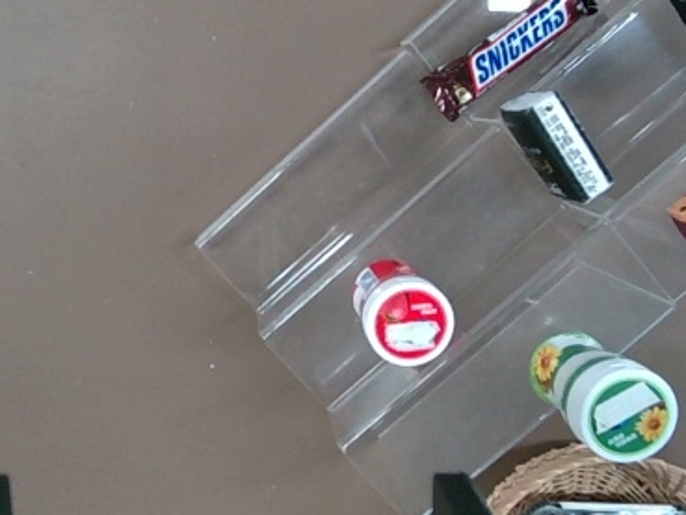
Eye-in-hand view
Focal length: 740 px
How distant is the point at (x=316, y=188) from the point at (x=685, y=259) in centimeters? 26.5
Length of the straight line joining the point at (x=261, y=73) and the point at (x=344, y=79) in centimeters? 6.6
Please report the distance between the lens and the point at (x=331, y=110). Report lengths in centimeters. 58.6
